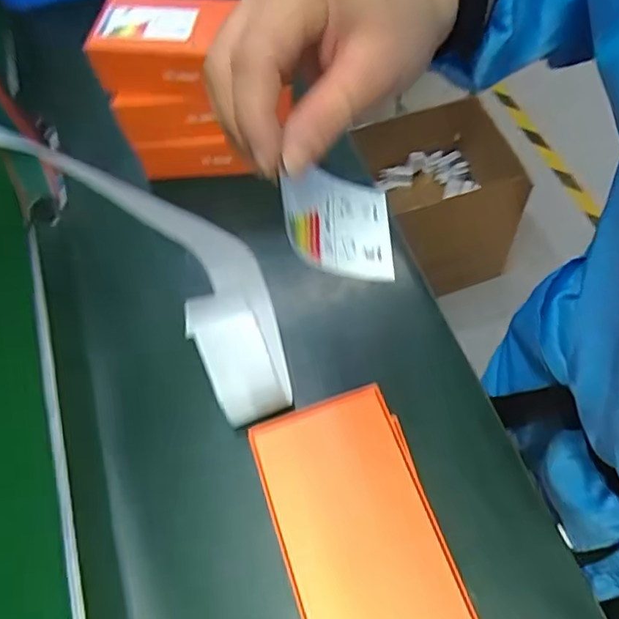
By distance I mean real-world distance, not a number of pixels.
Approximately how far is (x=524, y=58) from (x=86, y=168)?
32.2cm

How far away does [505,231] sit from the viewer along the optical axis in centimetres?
122.5

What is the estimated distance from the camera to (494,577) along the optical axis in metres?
0.489

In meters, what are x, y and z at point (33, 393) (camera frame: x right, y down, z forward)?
(-0.334, 0.100, 0.736)

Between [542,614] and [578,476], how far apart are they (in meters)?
0.142

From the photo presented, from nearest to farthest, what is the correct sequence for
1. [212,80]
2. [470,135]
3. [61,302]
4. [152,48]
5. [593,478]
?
[212,80]
[593,478]
[152,48]
[61,302]
[470,135]

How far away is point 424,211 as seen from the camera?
1.128 meters

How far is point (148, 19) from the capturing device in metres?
0.600

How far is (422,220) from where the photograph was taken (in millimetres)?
1139

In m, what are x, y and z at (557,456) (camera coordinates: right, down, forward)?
(0.192, 0.113, 0.431)

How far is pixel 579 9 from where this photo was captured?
27.2cm

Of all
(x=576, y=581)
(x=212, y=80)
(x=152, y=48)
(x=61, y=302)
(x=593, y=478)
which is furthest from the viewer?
(x=61, y=302)

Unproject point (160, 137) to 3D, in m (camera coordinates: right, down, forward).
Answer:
(-0.173, -0.203, 0.678)

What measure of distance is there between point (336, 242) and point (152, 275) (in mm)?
457

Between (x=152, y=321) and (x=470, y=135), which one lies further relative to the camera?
(x=470, y=135)

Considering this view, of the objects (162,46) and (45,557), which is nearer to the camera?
(162,46)

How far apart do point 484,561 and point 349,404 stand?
9.07 inches

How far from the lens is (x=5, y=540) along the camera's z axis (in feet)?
2.363

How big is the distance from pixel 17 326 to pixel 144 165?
0.246 m

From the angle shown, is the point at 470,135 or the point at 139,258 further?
the point at 470,135

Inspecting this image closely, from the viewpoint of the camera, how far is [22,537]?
725mm

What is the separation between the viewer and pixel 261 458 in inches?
14.60

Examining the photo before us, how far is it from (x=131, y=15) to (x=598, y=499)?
629 millimetres
